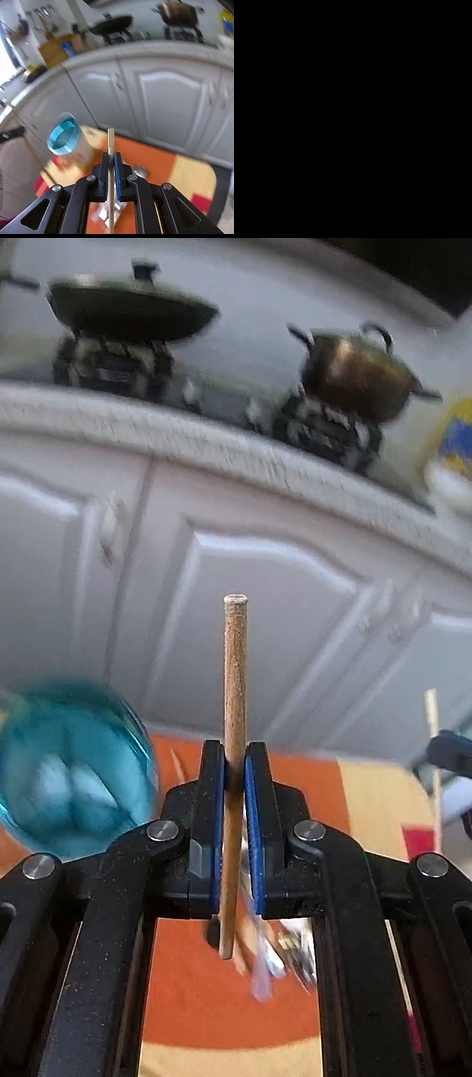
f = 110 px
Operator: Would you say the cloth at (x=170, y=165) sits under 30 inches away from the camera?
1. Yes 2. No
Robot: 1
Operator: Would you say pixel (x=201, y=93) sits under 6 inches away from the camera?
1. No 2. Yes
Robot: 1
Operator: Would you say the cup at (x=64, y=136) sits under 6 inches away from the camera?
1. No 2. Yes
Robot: 1
